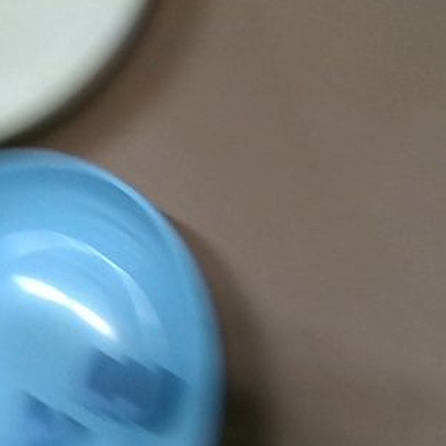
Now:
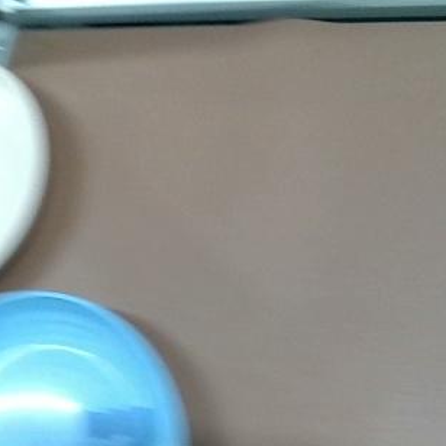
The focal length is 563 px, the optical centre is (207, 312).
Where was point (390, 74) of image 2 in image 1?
out of view
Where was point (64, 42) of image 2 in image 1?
out of view
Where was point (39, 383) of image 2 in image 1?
[51, 290]
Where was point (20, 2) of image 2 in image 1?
out of view
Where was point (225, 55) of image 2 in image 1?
out of view
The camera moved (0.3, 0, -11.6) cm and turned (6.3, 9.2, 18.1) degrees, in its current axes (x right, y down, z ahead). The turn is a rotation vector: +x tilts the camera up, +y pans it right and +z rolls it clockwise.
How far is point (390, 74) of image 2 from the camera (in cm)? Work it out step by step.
Match in image 1: out of view, so can't triangulate
Depth by eye ≈ 34.6 cm
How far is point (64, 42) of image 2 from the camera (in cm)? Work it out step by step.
Match in image 1: out of view, so can't triangulate
Depth by eye ≈ 40.4 cm
